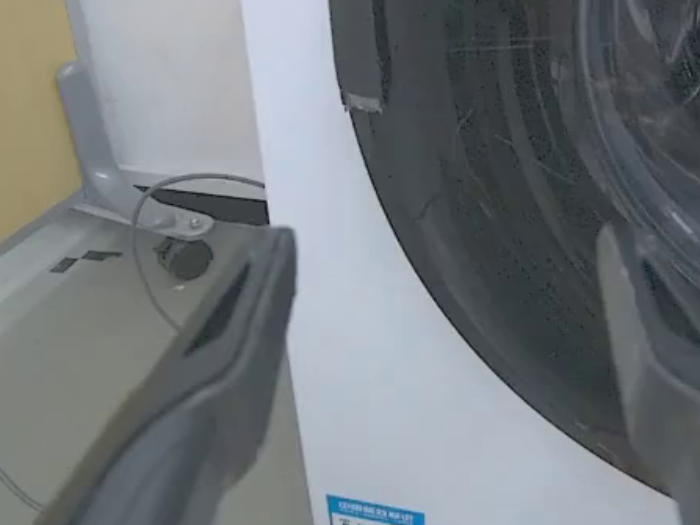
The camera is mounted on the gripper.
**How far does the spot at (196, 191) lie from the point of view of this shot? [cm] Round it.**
Somewhere near 111 cm.

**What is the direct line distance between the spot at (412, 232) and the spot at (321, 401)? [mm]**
Best guess: 169 mm.

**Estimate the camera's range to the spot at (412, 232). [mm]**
357 mm.

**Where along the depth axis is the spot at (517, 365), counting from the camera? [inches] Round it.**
Maybe 15 in.

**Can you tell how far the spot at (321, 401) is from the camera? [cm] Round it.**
That's 49 cm.

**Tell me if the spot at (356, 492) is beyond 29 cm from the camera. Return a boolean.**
true

